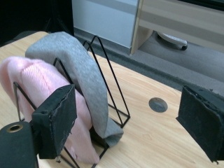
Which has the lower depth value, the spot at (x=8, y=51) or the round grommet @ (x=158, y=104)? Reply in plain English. Of the spot at (x=8, y=51) and the round grommet @ (x=158, y=104), the camera is closer to the round grommet @ (x=158, y=104).
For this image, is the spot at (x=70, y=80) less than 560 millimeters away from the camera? Yes
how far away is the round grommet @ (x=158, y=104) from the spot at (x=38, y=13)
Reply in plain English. distance from the spot at (x=38, y=13) to the round grommet @ (x=158, y=104) is roughly 1453 millimeters
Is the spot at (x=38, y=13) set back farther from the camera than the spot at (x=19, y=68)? Yes
